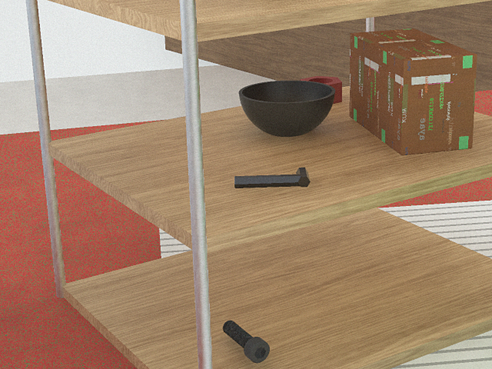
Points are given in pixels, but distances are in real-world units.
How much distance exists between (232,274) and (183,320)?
102mm

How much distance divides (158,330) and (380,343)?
0.606ft

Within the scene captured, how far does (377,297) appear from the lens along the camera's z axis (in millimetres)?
841

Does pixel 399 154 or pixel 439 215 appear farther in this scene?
pixel 439 215

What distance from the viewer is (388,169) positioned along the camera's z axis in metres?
0.738

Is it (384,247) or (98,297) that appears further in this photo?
(384,247)

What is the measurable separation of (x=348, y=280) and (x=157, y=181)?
0.239 m

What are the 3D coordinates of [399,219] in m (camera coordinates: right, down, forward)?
(0.165, 0.038, 1.016)

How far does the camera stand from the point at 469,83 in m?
0.763

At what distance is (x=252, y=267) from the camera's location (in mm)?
910

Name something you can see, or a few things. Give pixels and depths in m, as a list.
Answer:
- box (413, 90): 0.753 m
- bowl (287, 113): 0.801 m

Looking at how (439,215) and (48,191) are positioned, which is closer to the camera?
(48,191)

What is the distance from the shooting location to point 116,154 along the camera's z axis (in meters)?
0.797

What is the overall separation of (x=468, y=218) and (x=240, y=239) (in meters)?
0.480

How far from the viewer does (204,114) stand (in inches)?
35.92

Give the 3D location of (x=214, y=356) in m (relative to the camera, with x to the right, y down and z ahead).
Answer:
(-0.025, 0.136, 0.750)

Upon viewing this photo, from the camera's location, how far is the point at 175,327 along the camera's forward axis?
0.798 metres

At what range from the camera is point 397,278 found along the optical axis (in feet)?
2.874
